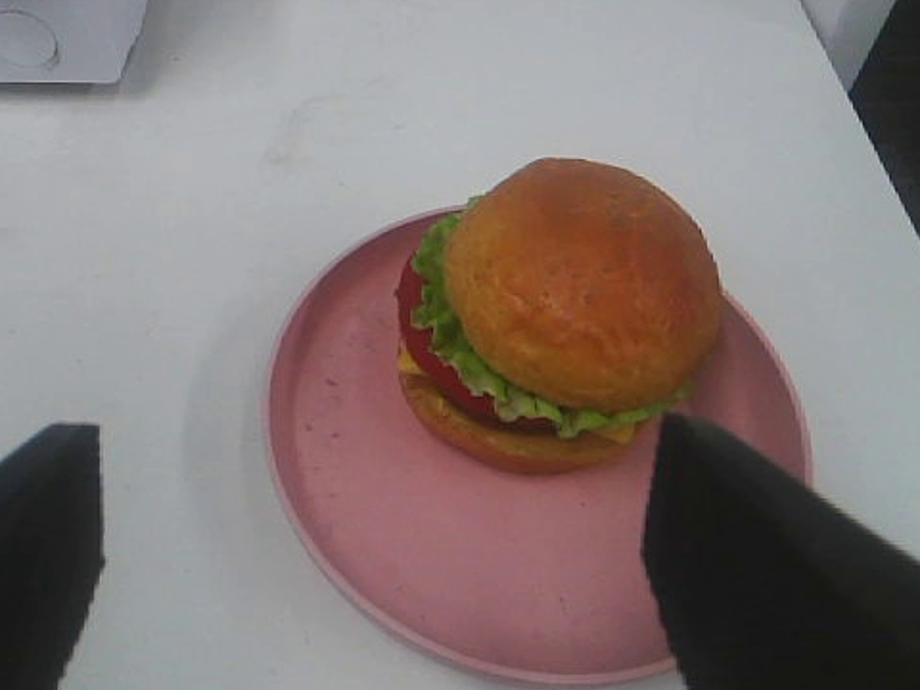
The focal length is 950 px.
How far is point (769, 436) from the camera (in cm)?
37.9
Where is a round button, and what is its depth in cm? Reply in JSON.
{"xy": [20, 37], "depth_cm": 49.2}
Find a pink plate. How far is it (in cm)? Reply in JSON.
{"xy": [505, 574], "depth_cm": 35.4}
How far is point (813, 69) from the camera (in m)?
0.556
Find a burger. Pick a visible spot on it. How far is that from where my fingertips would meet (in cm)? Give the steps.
Where the fingertips would meet: pixel (376, 489), depth ~ 12.0 cm
Burger: pixel (560, 301), depth ~ 32.3 cm
Forward = object depth - fingertip depth = 32.3 - 12.0 = 20.3 cm
Right of the fingertips ~ 6.2 cm
Down from the fingertips ~ -1.1 cm
Straight-line distance = sqrt(forward**2 + right**2 + down**2) = sqrt(20.3**2 + 6.2**2 + (-1.1)**2) = 21.3 cm
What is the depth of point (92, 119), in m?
0.521
